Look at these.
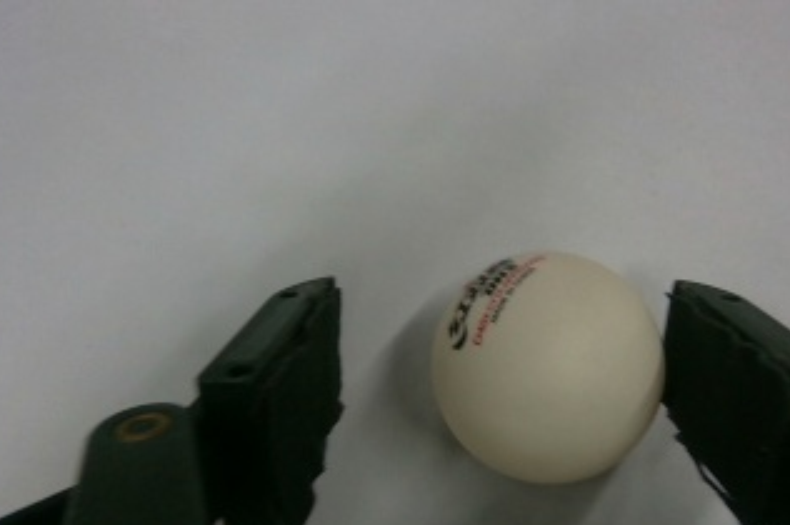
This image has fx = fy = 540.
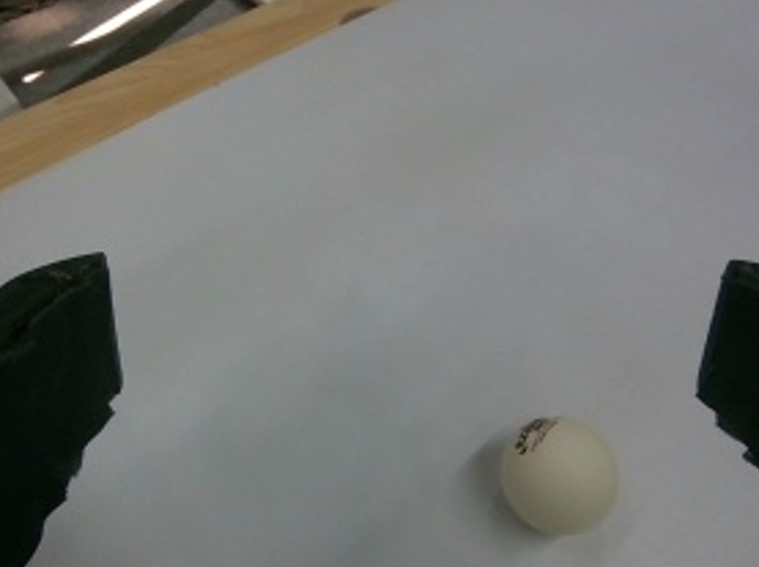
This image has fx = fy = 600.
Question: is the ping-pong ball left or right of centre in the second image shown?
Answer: Right

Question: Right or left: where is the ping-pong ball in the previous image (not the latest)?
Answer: Right

